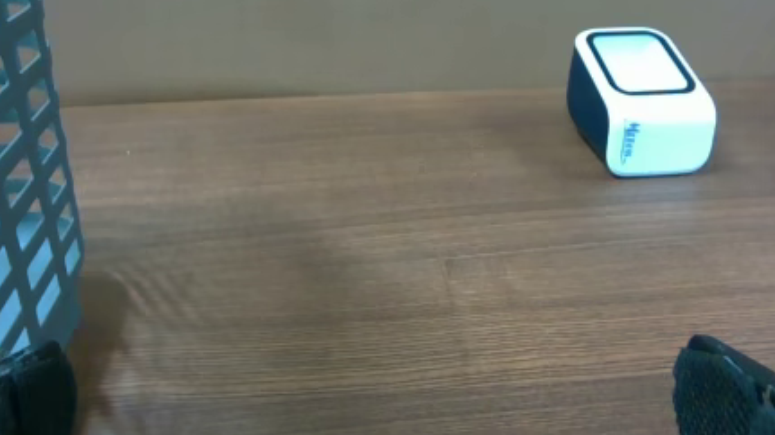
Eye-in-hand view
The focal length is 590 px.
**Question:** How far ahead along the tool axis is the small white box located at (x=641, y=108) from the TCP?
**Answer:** about 35.3 centimetres

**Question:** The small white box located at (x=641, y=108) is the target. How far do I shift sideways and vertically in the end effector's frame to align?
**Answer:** right: 20.1 centimetres, then down: 8.7 centimetres

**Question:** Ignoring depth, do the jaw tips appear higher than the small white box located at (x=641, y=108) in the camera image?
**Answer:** no

